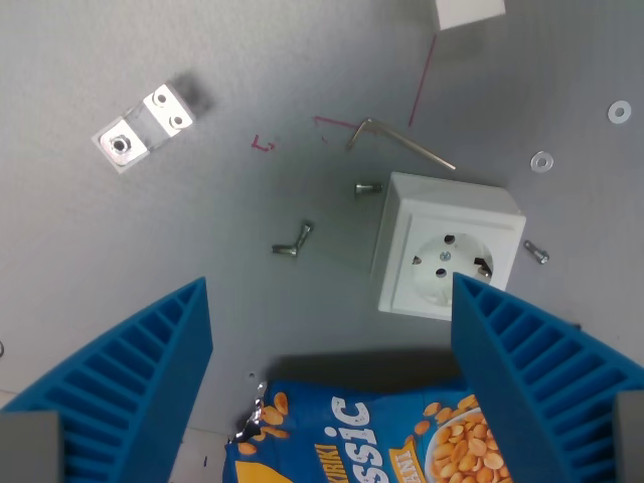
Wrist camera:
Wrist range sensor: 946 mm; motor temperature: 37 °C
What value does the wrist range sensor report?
The wrist range sensor reports 946 mm.
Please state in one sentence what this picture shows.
The picture shows a robot gripper's view of a grey surface holding a white electrical socket, scattered bolts and washers, a hex key and a blue snack bag.
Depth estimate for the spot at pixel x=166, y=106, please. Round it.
The spot at pixel x=166, y=106 sits about 11 inches away.
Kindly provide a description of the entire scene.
A grey surface is viewed from above, with two blue gripper fingers extending into the lower part of the view. A white wall socket rests on the right, surrounded by loose bolts, washers and an L-shaped hex key, while a small clear and white part lies at the upper left. A blue bag picturing peanuts lies at the bottom, and some red marks are drawn on the surface.
